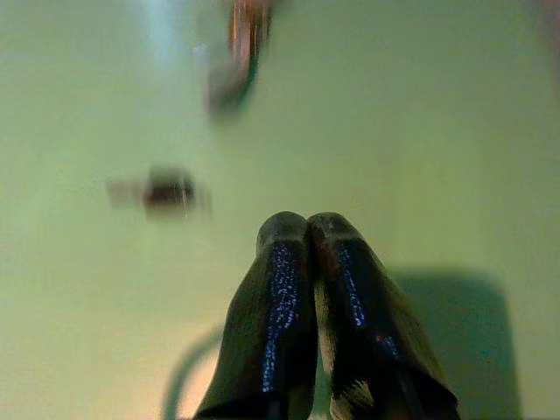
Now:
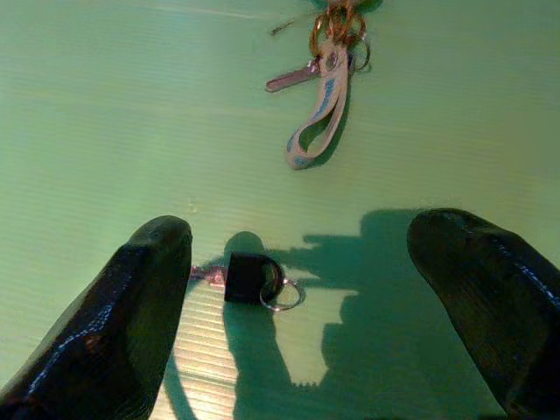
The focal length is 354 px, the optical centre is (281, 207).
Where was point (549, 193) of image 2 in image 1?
[418, 97]
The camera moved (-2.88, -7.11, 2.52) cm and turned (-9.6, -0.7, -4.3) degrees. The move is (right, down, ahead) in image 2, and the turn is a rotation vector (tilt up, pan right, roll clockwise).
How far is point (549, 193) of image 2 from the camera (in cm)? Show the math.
Same point in image 1: (418, 97)
Lens distortion: small
With the camera's turn undone = (418, 97) rotated by (9.6, 0.7, 4.3) degrees = (443, 39)
Parallax in y = 39 − 193 = -154 px
Pixels from centre = 39 − 207 = -168 px
Depth = (focal length × move down − pixels from centre × move ahead) / parallax = (354 × (-7.11) − (-168) × 2.52) / (-154) = (-2516.94 − (-423.36)) / (-154) = -2093.58 / (-154) = 13.6 cm
